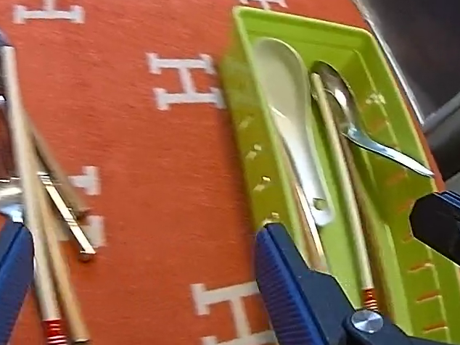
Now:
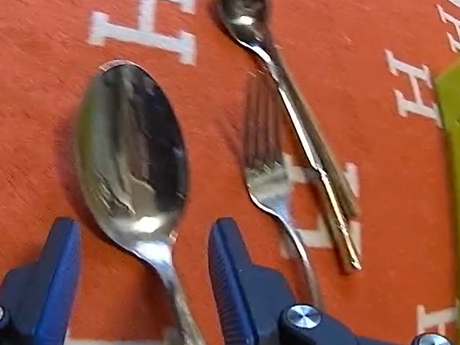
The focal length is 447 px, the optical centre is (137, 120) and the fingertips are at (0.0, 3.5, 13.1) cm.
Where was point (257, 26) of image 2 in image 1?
out of view
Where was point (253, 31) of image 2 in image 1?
out of view
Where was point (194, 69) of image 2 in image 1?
out of view
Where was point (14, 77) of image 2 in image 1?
out of view
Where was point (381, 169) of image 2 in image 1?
[130, 164]
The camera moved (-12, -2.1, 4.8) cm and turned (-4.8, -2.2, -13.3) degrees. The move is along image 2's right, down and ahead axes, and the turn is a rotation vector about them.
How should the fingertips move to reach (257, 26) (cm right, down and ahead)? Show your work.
Same point in image 1: out of view, so can't triangulate
Depth ≈ 19.8 cm
Right of the camera ≈ 5.5 cm
Down from the camera ≈ -4.3 cm
Offset = (right, down, depth) − fingertips = (5.5, -4.3, 19.8) − (0.0, 3.5, 13.1) = (5.5, -7.8, 6.7) cm
Would closing now pinch that exact spot? no
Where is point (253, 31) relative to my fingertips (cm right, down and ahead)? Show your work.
Same point in image 1: out of view, so can't triangulate
Depth ≈ 19.7 cm
Right of the camera ≈ 5.3 cm
Down from the camera ≈ -4.1 cm
Offset = (right, down, depth) − fingertips = (5.3, -4.1, 19.7) − (0.0, 3.5, 13.1) = (5.3, -7.6, 6.6) cm
Would closing now pinch that exact spot? no
